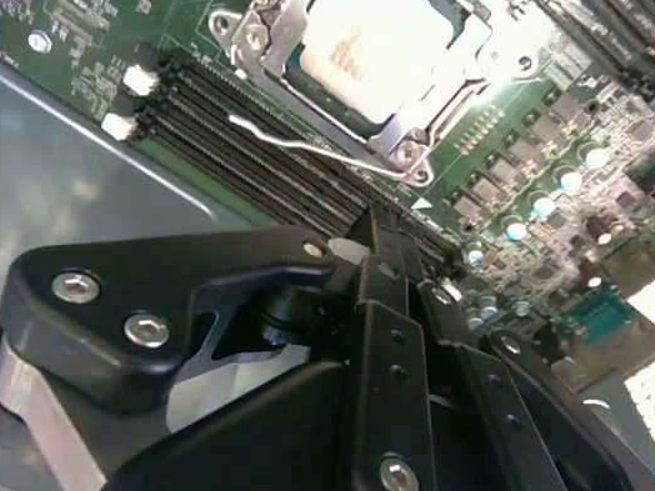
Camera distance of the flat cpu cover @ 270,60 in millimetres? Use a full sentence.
The flat cpu cover @ 270,60 is at a depth of 179 mm.
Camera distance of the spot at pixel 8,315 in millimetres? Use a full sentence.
The spot at pixel 8,315 is at a depth of 70 mm.
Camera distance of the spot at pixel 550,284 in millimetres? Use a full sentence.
The spot at pixel 550,284 is at a depth of 223 mm.
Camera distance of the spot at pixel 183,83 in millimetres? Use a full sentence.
The spot at pixel 183,83 is at a depth of 189 mm.
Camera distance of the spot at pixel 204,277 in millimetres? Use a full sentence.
The spot at pixel 204,277 is at a depth of 87 mm.
